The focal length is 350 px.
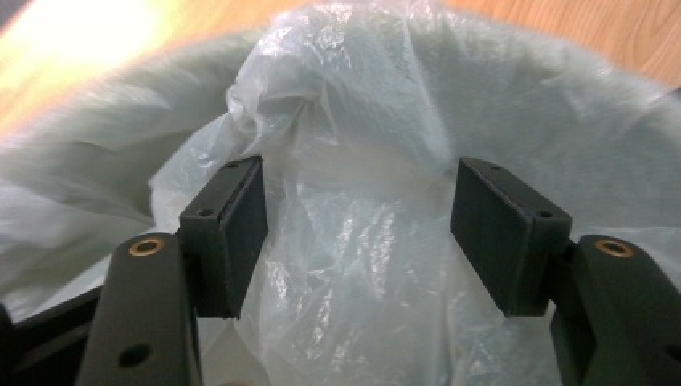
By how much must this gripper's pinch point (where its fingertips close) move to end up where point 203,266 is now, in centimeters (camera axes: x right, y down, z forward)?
(-3.5, 2.1, -3.1)

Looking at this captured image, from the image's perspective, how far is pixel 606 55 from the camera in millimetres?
302

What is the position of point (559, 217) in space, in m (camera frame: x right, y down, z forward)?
(0.047, 0.005, 0.075)

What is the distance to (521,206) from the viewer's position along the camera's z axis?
0.08 metres

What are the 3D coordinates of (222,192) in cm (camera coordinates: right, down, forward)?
(-2.9, 0.0, 8.5)

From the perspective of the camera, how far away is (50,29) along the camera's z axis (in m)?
0.31

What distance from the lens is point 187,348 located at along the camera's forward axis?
51 mm

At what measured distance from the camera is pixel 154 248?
0.244ft

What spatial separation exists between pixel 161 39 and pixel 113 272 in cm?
31.2

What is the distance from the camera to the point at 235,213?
0.08 metres

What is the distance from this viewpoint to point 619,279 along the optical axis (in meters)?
0.06

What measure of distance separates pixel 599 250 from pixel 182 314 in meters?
0.08

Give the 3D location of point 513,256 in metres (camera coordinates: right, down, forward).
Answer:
(0.040, 0.015, 0.081)

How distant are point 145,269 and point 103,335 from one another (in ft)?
0.05

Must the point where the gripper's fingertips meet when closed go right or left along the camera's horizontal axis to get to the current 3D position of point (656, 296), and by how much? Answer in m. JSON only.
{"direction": "right", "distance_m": 0.049}

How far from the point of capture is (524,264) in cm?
7.8

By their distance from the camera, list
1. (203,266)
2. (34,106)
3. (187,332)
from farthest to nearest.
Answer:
(34,106)
(203,266)
(187,332)

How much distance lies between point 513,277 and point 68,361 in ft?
0.31

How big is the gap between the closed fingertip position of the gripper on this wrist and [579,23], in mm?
328

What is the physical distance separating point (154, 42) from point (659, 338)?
0.37 metres

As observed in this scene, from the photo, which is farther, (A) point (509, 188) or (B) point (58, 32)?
(B) point (58, 32)

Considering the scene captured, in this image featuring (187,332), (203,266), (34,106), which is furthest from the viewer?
(34,106)

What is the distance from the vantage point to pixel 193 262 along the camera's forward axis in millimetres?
76

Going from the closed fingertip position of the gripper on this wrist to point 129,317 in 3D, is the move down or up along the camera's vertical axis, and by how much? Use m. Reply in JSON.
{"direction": "down", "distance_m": 0.025}

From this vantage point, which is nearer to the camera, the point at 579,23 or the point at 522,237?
the point at 522,237

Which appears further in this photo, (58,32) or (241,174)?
(58,32)

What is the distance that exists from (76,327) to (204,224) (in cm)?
3.2
